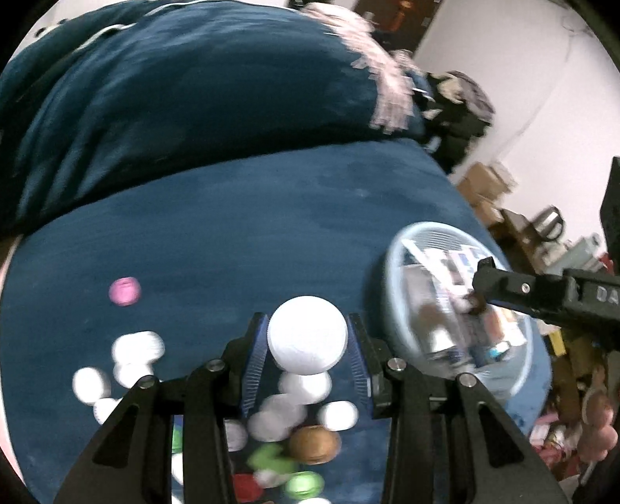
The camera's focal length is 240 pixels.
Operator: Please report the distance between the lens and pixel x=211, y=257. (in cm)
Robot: About 27.3 cm
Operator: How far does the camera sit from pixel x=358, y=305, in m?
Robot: About 0.286 m
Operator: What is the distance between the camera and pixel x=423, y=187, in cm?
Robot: About 53.1 cm
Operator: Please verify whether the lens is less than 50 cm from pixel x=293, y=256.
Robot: Yes
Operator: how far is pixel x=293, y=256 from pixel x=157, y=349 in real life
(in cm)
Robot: About 19.9 cm
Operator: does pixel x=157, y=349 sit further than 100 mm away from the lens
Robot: Yes
